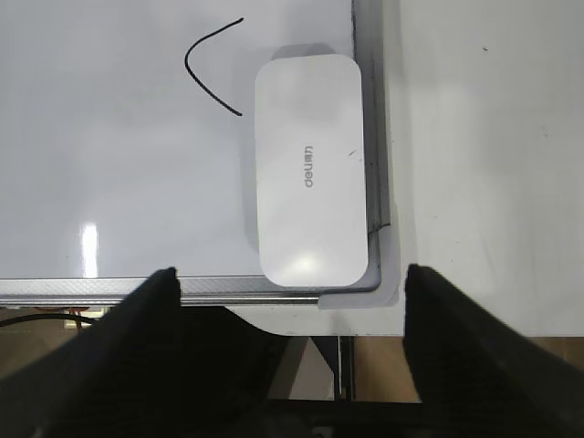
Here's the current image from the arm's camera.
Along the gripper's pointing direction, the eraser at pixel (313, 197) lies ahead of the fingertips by 12.0 cm.
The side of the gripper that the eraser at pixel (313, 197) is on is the right.
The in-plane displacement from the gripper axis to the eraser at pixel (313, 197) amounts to 1.5 cm right and 2.4 cm down.
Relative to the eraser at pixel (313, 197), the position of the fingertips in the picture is lower.
